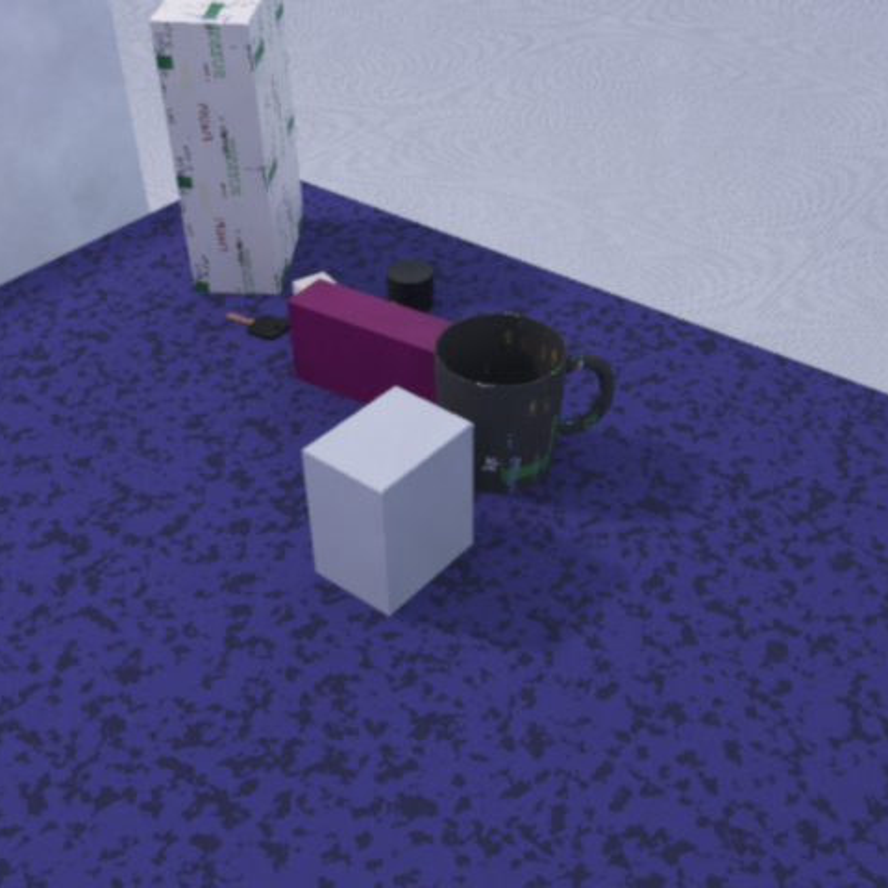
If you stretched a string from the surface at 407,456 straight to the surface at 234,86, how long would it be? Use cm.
34.7 cm.
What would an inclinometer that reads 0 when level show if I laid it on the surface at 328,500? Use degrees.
90°.
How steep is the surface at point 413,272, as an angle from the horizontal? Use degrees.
1°.
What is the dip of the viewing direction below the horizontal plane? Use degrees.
39°.
